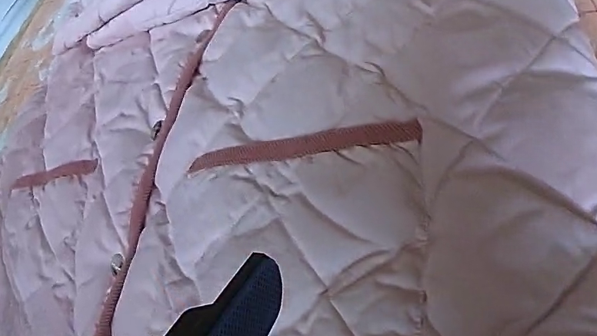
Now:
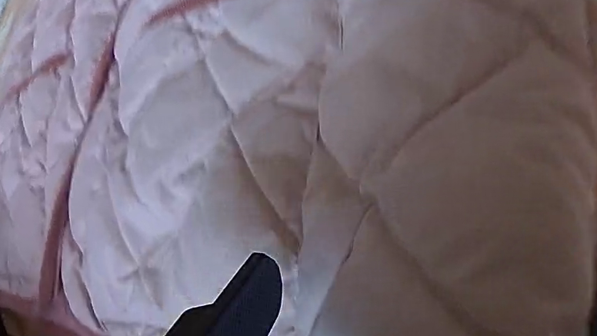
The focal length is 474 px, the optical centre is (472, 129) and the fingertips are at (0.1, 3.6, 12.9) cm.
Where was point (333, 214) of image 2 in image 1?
out of view
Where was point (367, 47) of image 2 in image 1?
[468, 242]
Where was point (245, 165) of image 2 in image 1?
out of view
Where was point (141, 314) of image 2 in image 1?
out of view
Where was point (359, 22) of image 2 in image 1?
[452, 214]
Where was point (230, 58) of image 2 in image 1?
[312, 227]
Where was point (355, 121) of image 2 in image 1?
[469, 312]
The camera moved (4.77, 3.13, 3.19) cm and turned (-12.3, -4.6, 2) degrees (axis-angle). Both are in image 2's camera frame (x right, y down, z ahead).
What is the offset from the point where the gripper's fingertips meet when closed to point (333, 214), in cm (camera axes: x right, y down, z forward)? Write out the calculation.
In image 1: out of view, so can't triangulate
Depth by eye ≈ 12.3 cm
Right of the camera ≈ -3.8 cm
Down from the camera ≈ 2.3 cm
From the fingertips = (right, down, depth) - fingertips = (-3.8, 2.3, 12.3) - (0.1, 3.6, 12.9) = (-3.9, -1.3, -0.6) cm
Between the fingers? maybe
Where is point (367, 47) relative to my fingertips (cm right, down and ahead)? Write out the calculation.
In image 1: (468, 242)
Lens distortion: small
Without the rotation = (468, 242) rotated by (12.3, 4.6, -2) degrees = (508, 138)
Parallax in x = 508 - 367 = 141 px
Pixels from centre = 508 - 472 = 36 px
Depth = (focal length · move right - pixels from centre · move ahead) / parallax = (474 · 4.77 - 36 · 3.19) / 141 = (2260.98 - 114.84) / 141 = 2146.14 / 141 = 15.2 cm
Right of the camera ≈ -3.5 cm
Down from the camera ≈ -2.7 cm
From the fingertips = (right, down, depth) - fingertips = (-3.5, -2.7, 15.2) - (0.1, 3.6, 12.9) = (-3.6, -6.3, 2.3) cm
Between the fingers? no
